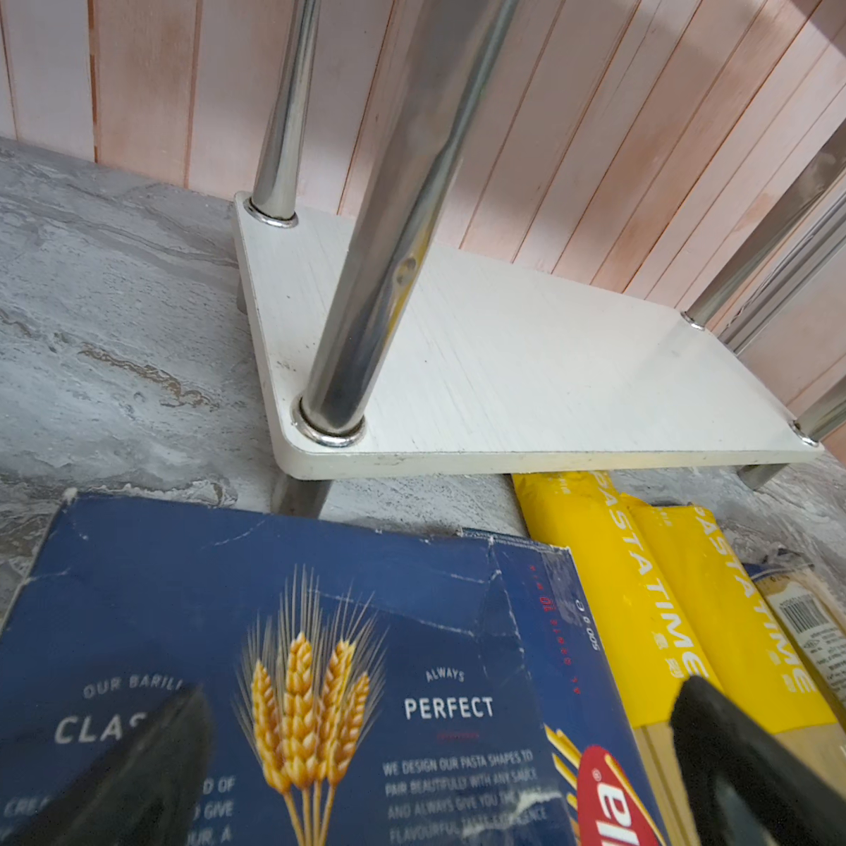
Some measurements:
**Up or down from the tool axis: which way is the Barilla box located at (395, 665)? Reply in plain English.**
For pointing at the Barilla box located at (395, 665), the required vertical shift in the gripper frame is down.

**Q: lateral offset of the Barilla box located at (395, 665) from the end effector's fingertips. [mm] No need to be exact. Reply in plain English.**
Centering the tool tip on the Barilla box calls for a sideways translation of 14 millimetres to the left.

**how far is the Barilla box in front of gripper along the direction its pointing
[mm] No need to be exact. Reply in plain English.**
Along where the gripper points, the separation between its tips and the Barilla box is 29 millimetres.

